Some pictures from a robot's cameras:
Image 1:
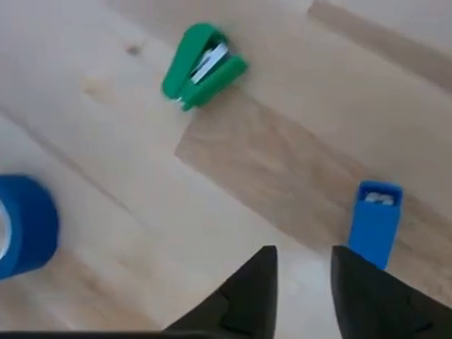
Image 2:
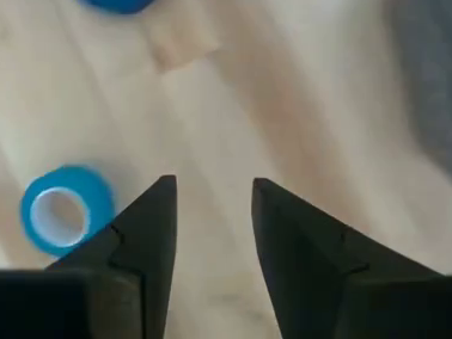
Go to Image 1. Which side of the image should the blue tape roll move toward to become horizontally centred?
right
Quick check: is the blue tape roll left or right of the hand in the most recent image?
left
